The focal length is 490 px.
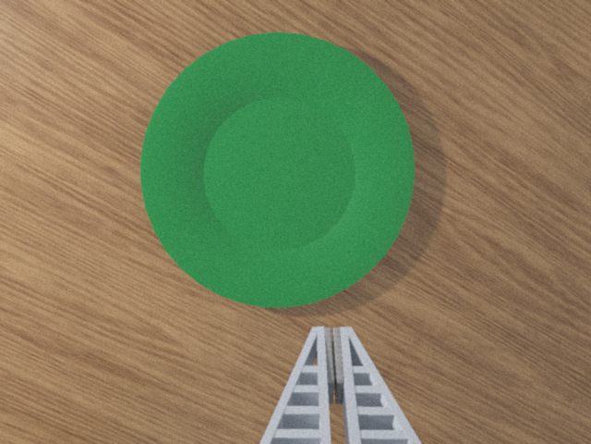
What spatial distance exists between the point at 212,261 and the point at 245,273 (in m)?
0.026

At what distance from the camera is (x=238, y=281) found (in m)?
0.364

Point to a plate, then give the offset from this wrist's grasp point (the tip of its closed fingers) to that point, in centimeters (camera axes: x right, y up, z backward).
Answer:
[277, 169], offset (-2.5, 7.5, -20.5)

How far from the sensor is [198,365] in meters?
0.386

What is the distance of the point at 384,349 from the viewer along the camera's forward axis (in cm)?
40.3

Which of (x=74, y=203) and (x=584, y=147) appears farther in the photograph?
(x=584, y=147)

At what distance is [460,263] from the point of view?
39.6 centimetres

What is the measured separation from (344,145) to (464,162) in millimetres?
97

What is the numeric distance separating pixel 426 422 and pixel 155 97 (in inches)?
13.57

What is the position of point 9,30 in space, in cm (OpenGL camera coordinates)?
(-18.9, 12.6, -32.2)

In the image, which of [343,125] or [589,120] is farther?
[589,120]

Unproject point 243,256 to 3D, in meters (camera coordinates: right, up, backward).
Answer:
(-0.039, -0.026, -0.364)

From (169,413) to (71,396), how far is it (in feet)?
0.249

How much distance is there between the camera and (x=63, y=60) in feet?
1.082

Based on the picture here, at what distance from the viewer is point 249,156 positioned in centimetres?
35.4

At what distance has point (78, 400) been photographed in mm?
380

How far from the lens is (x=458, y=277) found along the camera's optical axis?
398mm
